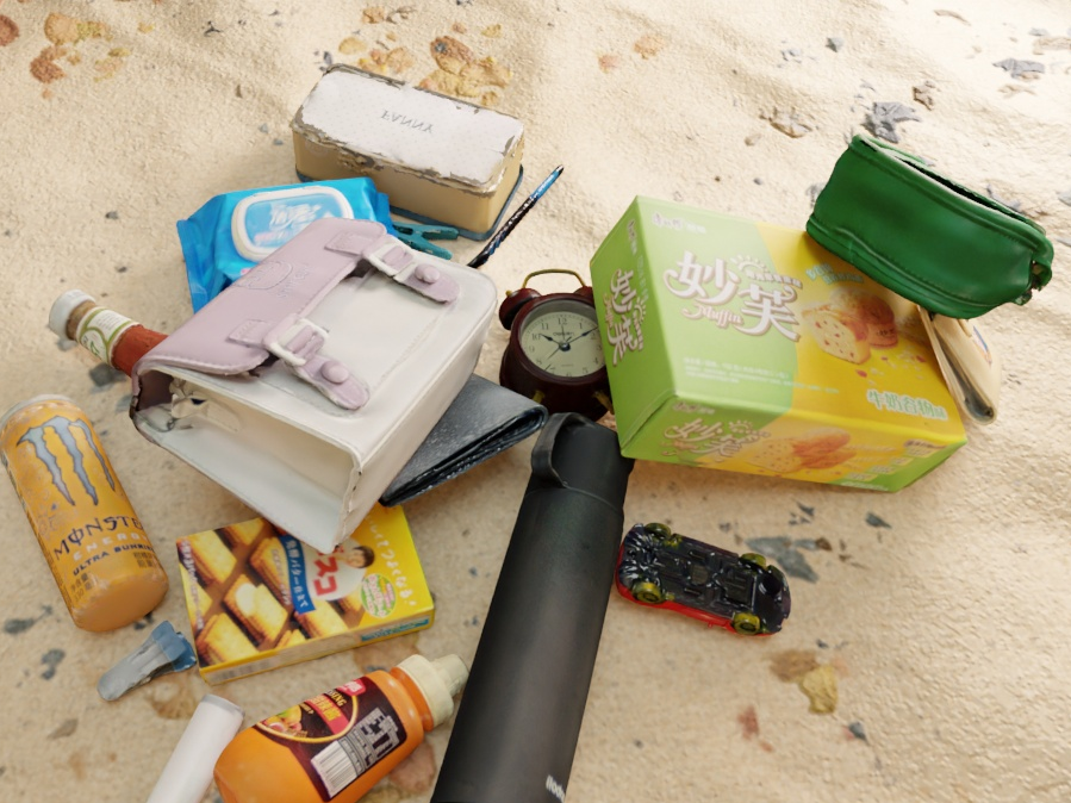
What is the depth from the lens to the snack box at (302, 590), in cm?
65.4
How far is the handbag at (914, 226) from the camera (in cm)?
68.7
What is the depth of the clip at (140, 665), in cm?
63.2
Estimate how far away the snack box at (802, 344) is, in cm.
69.4
